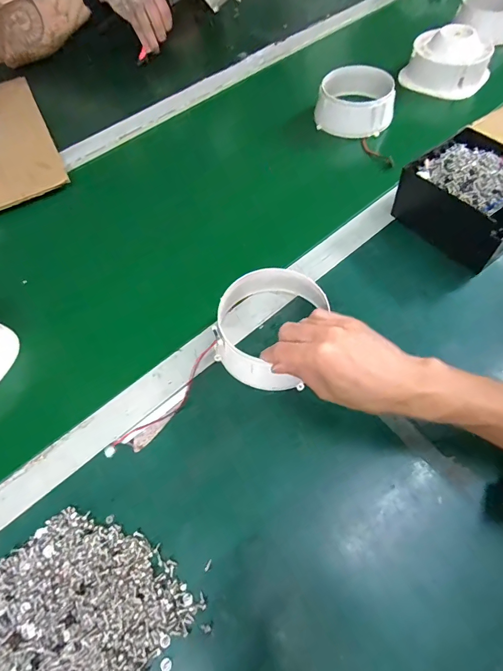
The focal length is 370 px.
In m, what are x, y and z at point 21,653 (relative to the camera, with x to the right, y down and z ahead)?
(-0.174, 0.241, 0.283)

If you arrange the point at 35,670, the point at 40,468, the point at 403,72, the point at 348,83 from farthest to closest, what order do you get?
the point at 403,72
the point at 348,83
the point at 40,468
the point at 35,670

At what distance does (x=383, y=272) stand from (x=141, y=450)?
1.126 feet

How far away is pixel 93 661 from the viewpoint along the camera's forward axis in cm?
28.0

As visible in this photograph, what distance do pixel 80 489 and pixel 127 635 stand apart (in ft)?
0.407

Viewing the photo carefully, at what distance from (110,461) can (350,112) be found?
0.596 m

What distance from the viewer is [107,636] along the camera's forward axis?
286 millimetres

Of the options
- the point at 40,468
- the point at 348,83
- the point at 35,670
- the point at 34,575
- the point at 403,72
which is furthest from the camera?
the point at 403,72

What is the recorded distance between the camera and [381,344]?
1.039 ft

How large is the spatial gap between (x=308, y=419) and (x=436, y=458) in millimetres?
120

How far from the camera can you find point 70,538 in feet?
1.062

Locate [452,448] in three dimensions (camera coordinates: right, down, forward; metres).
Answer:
(0.184, 0.103, 0.343)

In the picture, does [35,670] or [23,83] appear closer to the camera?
[35,670]

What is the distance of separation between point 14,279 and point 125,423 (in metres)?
0.373

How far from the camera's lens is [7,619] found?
0.972ft

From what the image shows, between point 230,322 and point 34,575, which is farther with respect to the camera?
point 230,322

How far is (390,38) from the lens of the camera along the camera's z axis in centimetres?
105.3

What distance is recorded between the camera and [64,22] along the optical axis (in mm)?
701

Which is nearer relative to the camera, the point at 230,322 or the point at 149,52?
the point at 230,322

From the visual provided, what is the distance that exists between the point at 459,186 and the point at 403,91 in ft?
1.207

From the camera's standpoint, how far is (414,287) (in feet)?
1.448

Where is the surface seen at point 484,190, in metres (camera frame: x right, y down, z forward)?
(0.264, -0.164, 0.424)

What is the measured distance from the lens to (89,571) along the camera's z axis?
12.09 inches
